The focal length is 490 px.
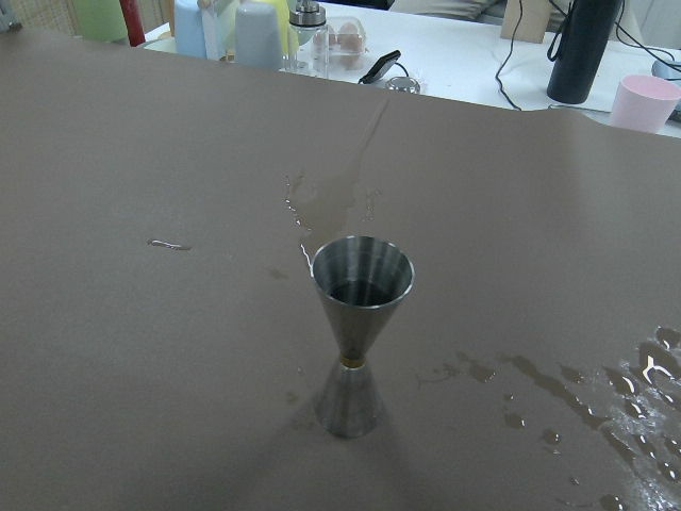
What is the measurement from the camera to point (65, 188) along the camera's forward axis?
461mm

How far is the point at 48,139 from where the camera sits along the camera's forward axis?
52.7 cm

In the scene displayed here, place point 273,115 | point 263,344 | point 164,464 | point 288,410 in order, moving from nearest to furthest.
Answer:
point 164,464
point 288,410
point 263,344
point 273,115

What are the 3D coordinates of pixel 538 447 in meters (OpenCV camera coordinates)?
(0.114, 0.109, 0.284)

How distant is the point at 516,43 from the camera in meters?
1.08

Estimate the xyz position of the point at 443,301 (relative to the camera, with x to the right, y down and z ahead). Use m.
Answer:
(0.076, 0.032, 0.368)

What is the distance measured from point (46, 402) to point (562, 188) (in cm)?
46.1

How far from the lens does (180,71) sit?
666 mm

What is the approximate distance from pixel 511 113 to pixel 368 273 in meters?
0.44

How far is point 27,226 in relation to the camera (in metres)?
0.42

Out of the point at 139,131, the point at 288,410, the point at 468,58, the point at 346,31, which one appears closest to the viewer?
the point at 288,410

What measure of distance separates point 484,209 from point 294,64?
0.42 metres

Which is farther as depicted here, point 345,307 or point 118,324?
point 118,324

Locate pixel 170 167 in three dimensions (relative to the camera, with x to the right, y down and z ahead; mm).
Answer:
(-170, -90, 494)

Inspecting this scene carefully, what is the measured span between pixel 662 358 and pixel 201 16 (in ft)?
2.26

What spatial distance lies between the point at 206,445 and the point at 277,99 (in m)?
0.45

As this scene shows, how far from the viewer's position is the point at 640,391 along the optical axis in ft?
1.03

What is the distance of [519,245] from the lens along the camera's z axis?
1.370 ft

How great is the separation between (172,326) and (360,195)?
21.1cm

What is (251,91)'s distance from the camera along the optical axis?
0.63 m

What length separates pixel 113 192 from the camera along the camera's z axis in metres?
0.46

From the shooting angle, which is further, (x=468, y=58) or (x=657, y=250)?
(x=468, y=58)

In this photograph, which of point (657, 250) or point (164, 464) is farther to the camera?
point (657, 250)
